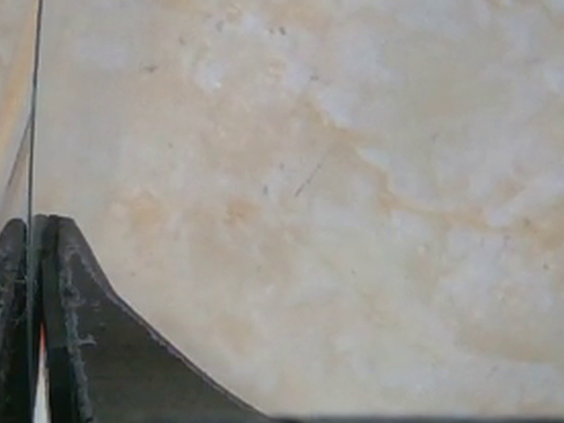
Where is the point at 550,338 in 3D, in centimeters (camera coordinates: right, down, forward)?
(7.8, 3.7, 30.1)

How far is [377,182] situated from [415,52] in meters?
0.047

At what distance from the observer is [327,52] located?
1.074 ft

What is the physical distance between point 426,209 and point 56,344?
0.767 feet

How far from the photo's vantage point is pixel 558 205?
29.5 centimetres

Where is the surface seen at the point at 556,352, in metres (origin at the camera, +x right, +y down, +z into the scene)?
(0.080, 0.042, 0.301)

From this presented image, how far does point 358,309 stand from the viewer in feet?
1.094

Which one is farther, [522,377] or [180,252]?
[180,252]

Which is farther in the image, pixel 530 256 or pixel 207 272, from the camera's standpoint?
pixel 207 272

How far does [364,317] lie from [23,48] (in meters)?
0.203

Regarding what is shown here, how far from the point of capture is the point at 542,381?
304 mm

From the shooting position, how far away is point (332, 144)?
33.0 cm

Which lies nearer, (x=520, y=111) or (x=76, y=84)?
(x=520, y=111)

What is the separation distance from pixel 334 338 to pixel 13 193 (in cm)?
17.6

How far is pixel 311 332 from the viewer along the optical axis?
1.129 feet

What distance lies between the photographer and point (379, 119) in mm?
320

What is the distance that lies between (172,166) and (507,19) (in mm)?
142

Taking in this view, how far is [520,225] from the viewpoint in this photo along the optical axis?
0.302 meters

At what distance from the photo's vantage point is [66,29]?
391 mm

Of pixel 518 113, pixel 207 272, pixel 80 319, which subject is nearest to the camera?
pixel 80 319

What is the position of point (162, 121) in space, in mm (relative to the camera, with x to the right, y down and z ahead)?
(-50, -37, 369)

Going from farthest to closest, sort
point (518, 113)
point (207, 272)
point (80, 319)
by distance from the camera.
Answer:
point (207, 272)
point (518, 113)
point (80, 319)

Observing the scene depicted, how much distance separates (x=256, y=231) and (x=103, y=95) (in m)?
0.096
